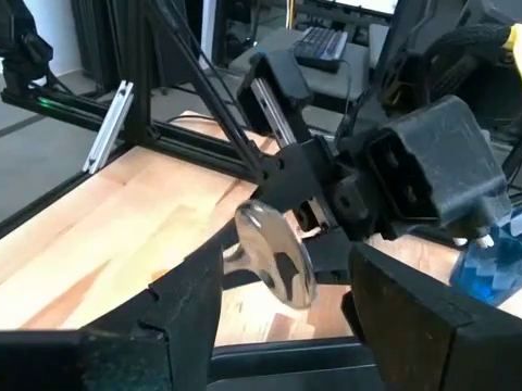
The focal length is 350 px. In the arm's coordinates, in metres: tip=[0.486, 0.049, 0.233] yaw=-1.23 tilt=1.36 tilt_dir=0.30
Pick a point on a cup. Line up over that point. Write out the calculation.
Cup: pixel (495, 269)
Where the gripper would land: below the image
Error right in the image ≈ 0.307 m
Error up in the image ≈ 0.219 m
Image right, in the arm's axes = (cos(yaw), sin(yaw)) = (cos(-1.23), sin(-1.23)) = (0.334, -0.942)
Image up, in the arm's axes = (-sin(yaw), cos(yaw)) = (0.942, 0.334)
Move = error right · image right + error up · image up = 0.307 · (0.334, -0.942) + 0.219 · (0.942, 0.334) = (0.309, -0.216) m
Target = tip + move = (0.486, 0.049) + (0.309, -0.216) = (0.795, -0.167) m
Length of the move = √(0.309² + (-0.216)²) = 0.377 m
Already lined up (within 0.02 m)? 0.377 ≥ 0.02, so no
